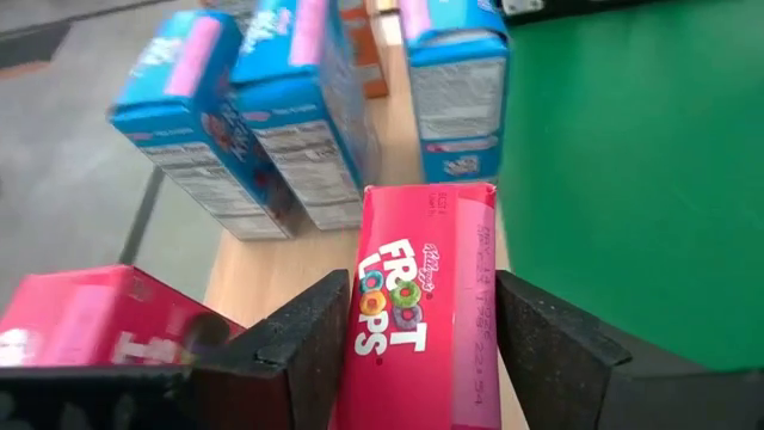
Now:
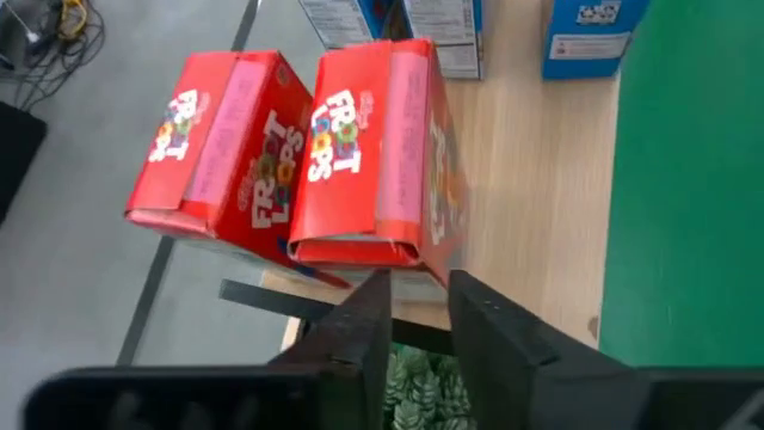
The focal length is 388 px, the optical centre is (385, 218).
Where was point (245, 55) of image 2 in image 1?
[86, 277]
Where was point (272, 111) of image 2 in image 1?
[125, 333]
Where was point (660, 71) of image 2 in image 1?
[537, 181]
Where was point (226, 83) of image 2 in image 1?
[61, 315]
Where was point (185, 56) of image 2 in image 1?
[91, 203]
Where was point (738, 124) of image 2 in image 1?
[611, 219]
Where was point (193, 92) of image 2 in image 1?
[17, 332]
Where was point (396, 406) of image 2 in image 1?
out of view
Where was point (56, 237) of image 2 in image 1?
out of view
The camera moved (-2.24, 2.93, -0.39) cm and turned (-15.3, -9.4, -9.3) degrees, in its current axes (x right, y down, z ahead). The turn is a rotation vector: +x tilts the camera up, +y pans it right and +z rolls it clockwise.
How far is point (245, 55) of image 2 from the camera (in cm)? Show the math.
Match in image 1: (86, 277)
Lens distortion: small
Without the rotation = (86, 277) rotated by (15.3, 9.4, 9.3) degrees = (177, 132)
Shift in y = 132 - 55 = 77 px
Pixels from centre = 132 - 218 = -86 px
Depth = (focal length · move down - pixels from centre · move ahead) / shift = (388 · 2.93 - (-86) · (-0.39)) / 77 = (1136.84 - 33.54) / 77 = 1103.3 / 77 = 14.3 cm
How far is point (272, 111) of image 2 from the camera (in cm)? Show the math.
Match in image 1: (125, 333)
Lens distortion: small
Without the rotation = (125, 333) rotated by (15.3, 9.4, 9.3) degrees = (209, 188)
Shift in y = 188 - 111 = 77 px
Pixels from centre = 188 - 218 = -30 px
Depth = (focal length · move down - pixels from centre · move ahead) / shift = (388 · 2.93 - (-30) · (-0.39)) / 77 = (1136.84 - 11.7) / 77 = 1125.14 / 77 = 14.6 cm
